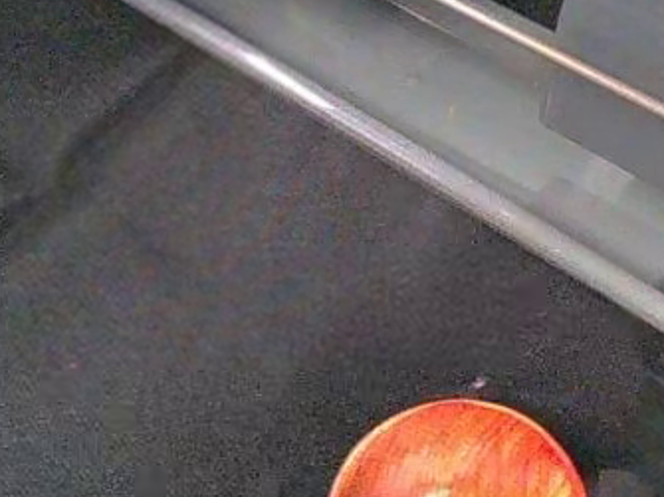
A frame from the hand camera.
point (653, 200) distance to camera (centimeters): 22
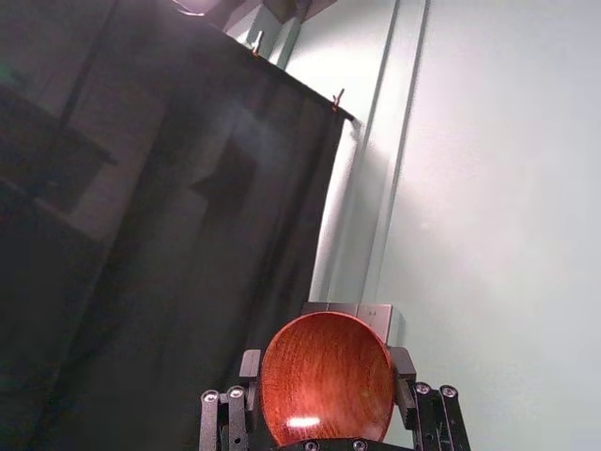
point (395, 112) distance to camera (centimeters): 113
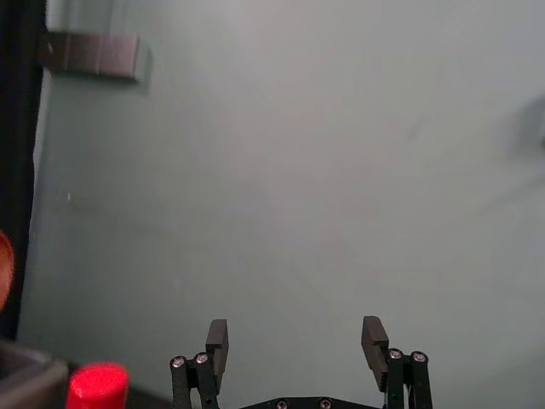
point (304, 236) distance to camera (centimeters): 67
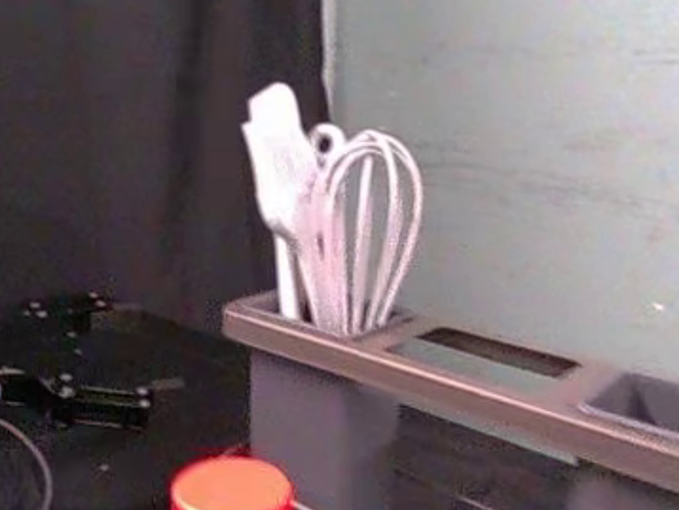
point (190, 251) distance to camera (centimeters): 95
